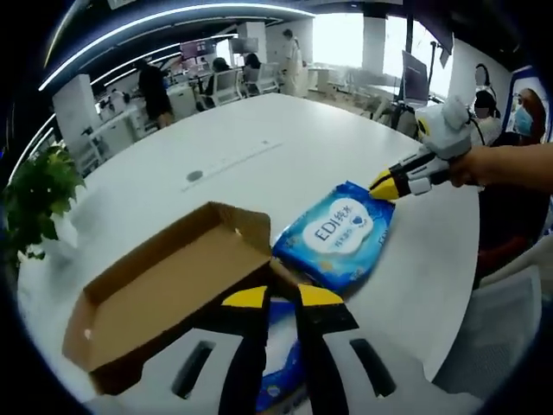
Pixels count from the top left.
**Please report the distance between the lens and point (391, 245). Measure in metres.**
0.25 m

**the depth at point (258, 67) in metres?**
2.35 m

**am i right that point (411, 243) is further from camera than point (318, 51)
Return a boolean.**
false

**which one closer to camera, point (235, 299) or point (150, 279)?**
point (235, 299)

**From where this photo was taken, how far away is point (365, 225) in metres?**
0.23 m

